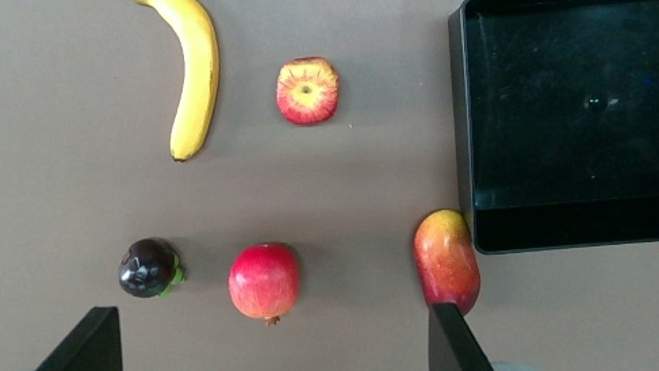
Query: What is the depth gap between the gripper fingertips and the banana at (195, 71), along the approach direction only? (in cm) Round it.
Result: roughly 39 cm
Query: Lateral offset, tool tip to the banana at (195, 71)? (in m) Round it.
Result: left by 0.11 m
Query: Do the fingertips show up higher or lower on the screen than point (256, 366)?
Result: higher
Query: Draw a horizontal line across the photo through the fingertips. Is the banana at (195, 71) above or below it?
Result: above
